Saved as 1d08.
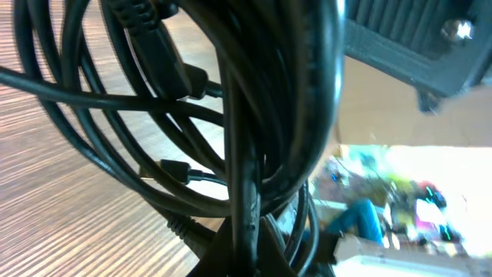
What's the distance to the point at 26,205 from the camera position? 208 mm
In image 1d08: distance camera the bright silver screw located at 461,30 86 mm
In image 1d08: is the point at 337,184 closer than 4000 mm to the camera Yep
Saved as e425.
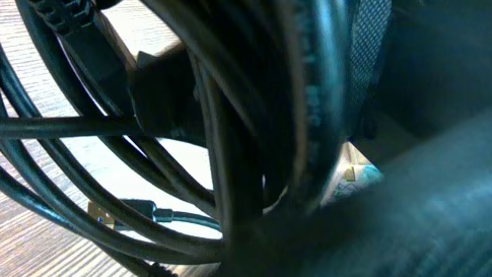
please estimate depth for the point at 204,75 63 mm
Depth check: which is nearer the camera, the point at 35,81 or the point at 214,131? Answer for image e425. The point at 214,131
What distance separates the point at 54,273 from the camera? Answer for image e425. 262 mm
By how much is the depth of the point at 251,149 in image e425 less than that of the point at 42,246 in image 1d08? 153 mm
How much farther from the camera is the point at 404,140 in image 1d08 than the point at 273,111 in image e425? 688 mm
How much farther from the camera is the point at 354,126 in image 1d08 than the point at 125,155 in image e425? 719 mm
